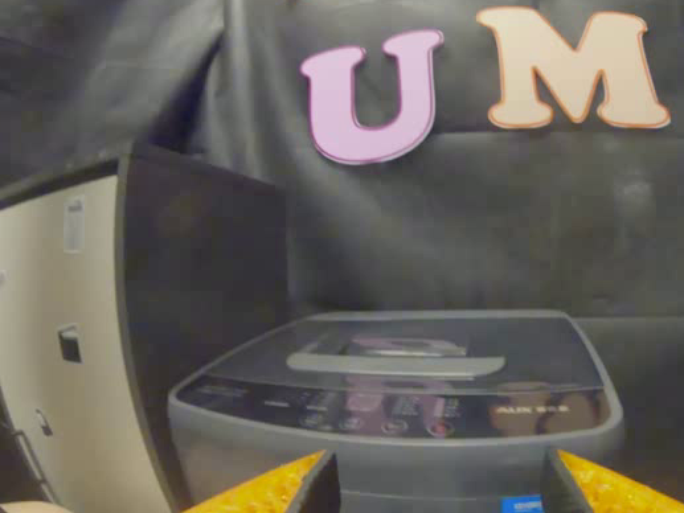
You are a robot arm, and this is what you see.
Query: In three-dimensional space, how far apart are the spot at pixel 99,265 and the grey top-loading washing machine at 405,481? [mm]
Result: It comes to 340 mm.
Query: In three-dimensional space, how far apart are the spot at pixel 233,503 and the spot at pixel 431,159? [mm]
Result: It comes to 714 mm.
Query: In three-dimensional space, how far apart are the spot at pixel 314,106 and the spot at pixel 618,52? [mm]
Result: It comes to 598 mm.
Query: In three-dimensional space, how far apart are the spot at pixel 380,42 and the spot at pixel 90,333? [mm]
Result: It comes to 755 mm.
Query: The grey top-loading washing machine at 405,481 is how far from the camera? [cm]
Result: About 25.1 cm from the camera.
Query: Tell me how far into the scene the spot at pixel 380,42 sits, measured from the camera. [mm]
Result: Maybe 770 mm.
